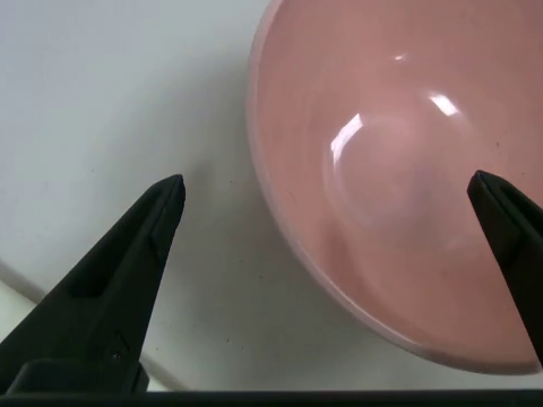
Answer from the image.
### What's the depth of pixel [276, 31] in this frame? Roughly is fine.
5 in.

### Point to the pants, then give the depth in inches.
I can't see the pants here.

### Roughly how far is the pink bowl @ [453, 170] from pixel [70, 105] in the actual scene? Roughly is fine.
8 in.

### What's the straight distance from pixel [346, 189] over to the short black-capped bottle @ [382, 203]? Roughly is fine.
I don't see any short black-capped bottle in this image.

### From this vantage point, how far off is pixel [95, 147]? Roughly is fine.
7 in.

